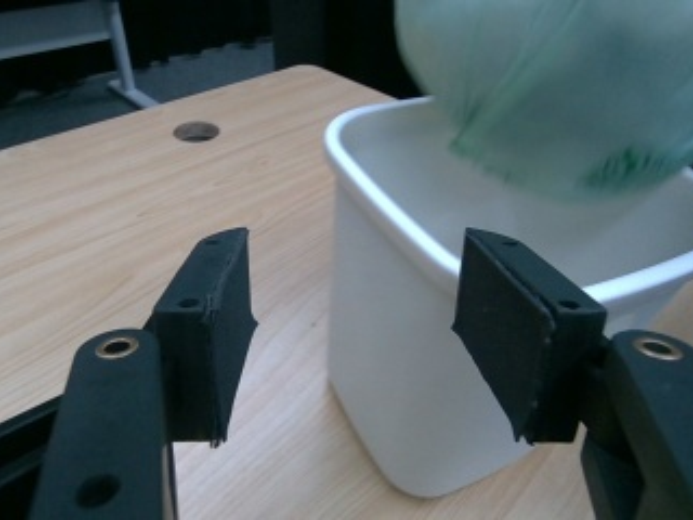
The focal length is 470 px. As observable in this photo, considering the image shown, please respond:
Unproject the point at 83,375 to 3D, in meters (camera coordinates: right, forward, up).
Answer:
(-0.036, 0.062, -0.016)

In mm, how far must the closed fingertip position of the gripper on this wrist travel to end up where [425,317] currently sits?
53

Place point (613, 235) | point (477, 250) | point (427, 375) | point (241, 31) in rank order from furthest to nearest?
point (241, 31)
point (613, 235)
point (427, 375)
point (477, 250)

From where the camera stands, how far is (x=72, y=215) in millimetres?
374

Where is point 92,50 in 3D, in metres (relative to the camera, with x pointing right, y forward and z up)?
(-1.147, 2.038, 0.941)

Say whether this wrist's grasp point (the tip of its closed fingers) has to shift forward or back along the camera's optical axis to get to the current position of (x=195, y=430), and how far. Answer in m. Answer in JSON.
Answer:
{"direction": "back", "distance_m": 0.032}

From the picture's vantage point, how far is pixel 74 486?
4.6 cm

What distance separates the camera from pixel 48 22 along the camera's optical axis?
169.4cm

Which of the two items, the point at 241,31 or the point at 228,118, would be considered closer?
the point at 228,118

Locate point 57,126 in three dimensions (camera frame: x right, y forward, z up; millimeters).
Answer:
(-1126, 1754, 519)

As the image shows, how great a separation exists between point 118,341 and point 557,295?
0.232 ft

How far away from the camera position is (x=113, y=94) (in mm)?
2014

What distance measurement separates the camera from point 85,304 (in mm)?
306

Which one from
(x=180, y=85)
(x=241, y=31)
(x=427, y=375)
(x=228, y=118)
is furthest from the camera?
(x=241, y=31)

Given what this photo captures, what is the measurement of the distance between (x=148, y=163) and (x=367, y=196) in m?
0.358

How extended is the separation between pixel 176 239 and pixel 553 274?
32.6 cm

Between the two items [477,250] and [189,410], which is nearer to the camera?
[189,410]

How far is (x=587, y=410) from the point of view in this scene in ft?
0.254

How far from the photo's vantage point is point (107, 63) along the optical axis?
211.9cm

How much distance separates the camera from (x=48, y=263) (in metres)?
0.331

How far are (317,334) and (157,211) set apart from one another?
186mm

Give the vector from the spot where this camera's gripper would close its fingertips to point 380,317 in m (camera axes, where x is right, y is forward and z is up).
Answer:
(0.010, 0.072, -0.020)

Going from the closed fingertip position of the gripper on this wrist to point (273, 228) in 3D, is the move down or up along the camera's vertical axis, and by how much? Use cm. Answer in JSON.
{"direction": "up", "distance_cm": 2.8}

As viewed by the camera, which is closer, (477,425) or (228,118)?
(477,425)

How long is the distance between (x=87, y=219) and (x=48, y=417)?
0.353 m

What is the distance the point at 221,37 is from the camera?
246.5cm

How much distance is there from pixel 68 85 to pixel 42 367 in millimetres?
2228
